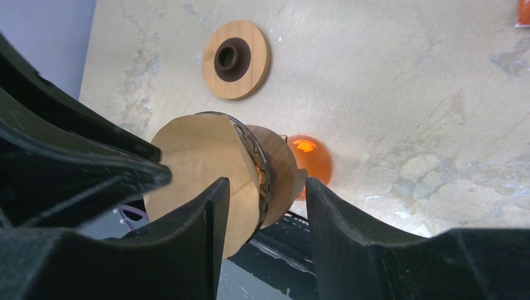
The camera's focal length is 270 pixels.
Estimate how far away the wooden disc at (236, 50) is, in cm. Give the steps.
True span ≈ 11.9 cm
Endpoints: (236, 21), (236, 99)
Apparent span = 99 - 21 = 78 px
Depth = focal length * true span / apparent span = 270 * 11.9 / 78 = 41.2 cm
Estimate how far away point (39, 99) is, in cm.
12.1
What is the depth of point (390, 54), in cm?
32.8
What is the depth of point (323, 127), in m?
0.367
